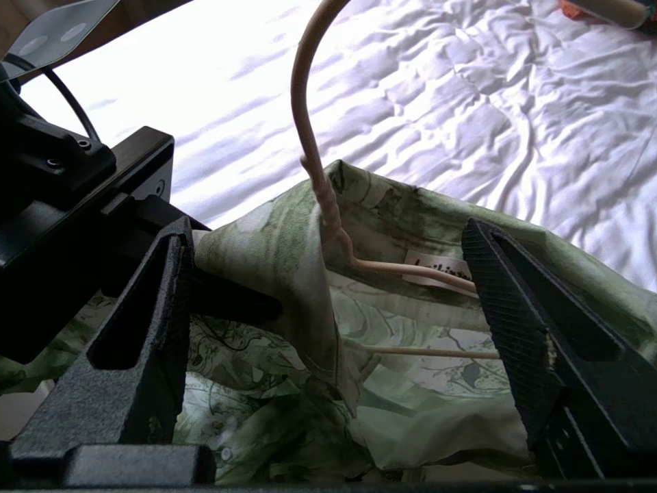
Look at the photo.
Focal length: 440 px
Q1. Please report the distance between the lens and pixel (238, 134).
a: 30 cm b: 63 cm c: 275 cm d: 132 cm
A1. b

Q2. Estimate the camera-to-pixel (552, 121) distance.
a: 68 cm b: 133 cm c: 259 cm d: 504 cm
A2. a

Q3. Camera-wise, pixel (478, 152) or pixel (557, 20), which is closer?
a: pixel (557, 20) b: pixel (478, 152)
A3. b

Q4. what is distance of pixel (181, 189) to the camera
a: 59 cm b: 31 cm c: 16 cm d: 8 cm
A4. a

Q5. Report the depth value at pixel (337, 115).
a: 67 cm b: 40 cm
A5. a

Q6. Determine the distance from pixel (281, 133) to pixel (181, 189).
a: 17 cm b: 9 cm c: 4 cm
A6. a

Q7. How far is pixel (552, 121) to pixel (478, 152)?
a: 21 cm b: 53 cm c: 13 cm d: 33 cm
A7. c

